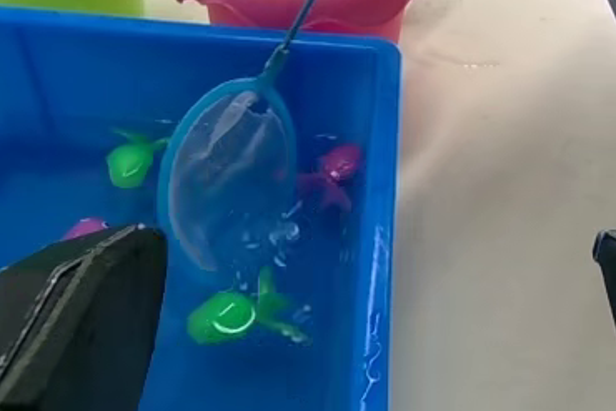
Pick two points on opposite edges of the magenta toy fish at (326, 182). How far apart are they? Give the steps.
True span ≈ 2.4 cm
Edge pixels: (321, 206), (334, 148)
Span in the image = √((334 − 321)² + (206 − 148)²) = 59 px
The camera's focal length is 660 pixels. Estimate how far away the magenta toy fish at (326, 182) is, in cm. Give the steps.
Distance = focal length × true span ÷ span in the image = 660 × 2.4 ÷ 59 = 26.8 cm
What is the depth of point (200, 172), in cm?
20.8
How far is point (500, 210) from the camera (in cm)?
29.6
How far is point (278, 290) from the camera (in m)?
0.235
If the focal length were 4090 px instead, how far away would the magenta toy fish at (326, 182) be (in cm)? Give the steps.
Distance = focal length × true span ÷ span in the image = 4090 × 2.4 ÷ 59 = 166.4 cm
